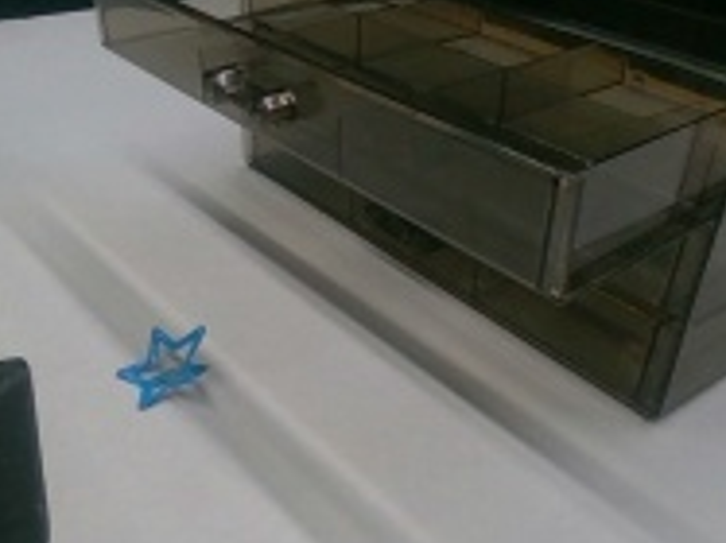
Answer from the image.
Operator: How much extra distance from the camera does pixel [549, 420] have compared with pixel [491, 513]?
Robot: 0.035 m
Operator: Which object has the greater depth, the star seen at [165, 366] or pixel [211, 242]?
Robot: pixel [211, 242]
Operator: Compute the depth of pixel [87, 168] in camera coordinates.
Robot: 0.397 m
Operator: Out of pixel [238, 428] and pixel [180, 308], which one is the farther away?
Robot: pixel [180, 308]
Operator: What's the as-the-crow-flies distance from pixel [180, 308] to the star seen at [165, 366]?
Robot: 0.036 m
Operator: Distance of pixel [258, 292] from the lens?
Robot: 0.312 m
